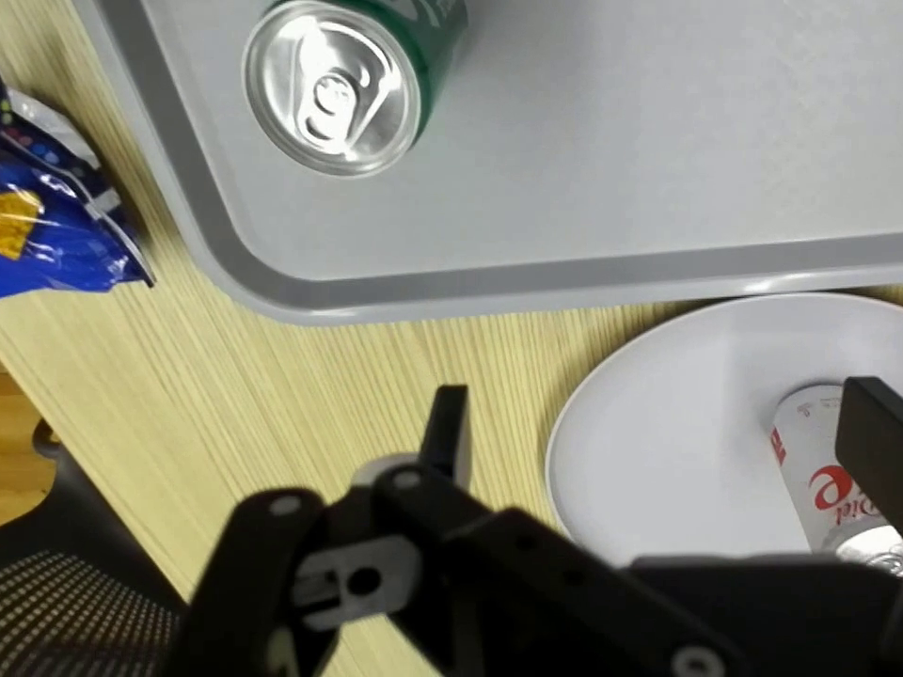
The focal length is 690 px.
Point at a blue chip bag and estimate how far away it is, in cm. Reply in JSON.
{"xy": [24, 228], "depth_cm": 30.8}
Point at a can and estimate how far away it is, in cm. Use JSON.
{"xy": [346, 57], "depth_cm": 20.1}
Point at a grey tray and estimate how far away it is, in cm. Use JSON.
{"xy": [681, 149], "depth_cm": 31.7}
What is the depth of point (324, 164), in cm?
22.0
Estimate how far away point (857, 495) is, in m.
0.318
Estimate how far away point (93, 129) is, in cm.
33.2
